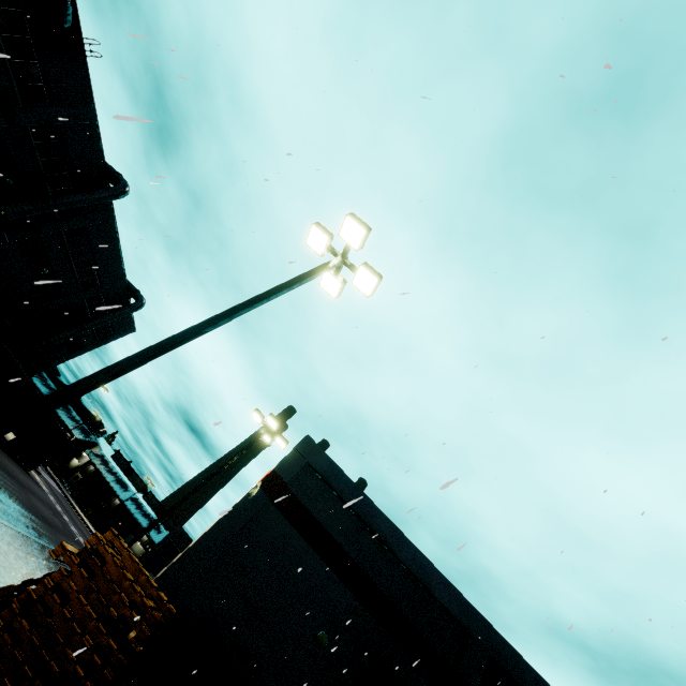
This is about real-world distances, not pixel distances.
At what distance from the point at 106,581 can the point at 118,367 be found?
3.91 meters

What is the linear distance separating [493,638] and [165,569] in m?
14.0

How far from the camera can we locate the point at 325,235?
9.12 m

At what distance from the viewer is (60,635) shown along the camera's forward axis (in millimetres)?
5559

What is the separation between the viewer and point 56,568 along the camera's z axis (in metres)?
16.5

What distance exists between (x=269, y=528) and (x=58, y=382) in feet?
273

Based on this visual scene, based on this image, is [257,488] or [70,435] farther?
[70,435]

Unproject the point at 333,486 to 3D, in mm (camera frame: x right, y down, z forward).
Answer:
(-439, 6897, 16531)

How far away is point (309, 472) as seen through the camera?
16812 millimetres

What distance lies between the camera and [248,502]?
14.9 m

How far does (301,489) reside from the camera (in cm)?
1620

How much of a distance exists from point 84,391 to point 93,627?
3.99 metres

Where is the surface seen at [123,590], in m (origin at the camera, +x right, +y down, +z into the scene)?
(-3.85, 4.34, 6.02)

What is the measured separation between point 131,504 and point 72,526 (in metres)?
35.9

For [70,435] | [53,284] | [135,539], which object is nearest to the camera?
[135,539]

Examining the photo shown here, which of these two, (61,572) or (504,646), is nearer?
(61,572)

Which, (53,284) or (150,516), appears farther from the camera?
(150,516)

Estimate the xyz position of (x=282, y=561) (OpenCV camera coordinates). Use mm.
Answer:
(-2515, 9057, 14242)

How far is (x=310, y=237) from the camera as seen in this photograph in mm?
9500

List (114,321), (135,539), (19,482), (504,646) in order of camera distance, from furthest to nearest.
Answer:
(114,321) → (19,482) → (504,646) → (135,539)

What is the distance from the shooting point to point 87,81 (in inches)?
885

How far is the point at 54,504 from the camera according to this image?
34.9 metres

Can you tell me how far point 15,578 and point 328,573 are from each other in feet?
35.1
